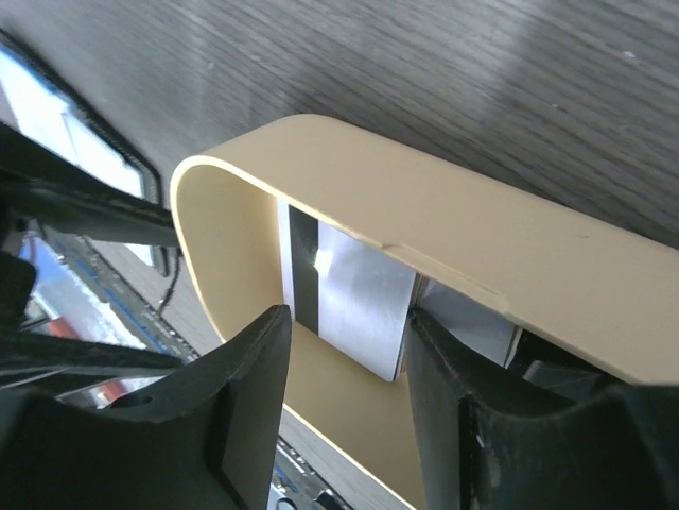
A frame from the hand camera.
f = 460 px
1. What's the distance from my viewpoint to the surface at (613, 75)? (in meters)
Approx. 0.085 meters.
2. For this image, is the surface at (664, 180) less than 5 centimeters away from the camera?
Nope.
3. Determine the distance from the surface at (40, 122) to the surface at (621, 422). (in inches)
Approx. 14.0 inches.
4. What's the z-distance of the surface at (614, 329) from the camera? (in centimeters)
Approx. 7.4 centimeters.
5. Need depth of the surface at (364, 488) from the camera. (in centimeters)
Approx. 28.9 centimeters.
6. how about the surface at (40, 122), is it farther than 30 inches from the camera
Nope.
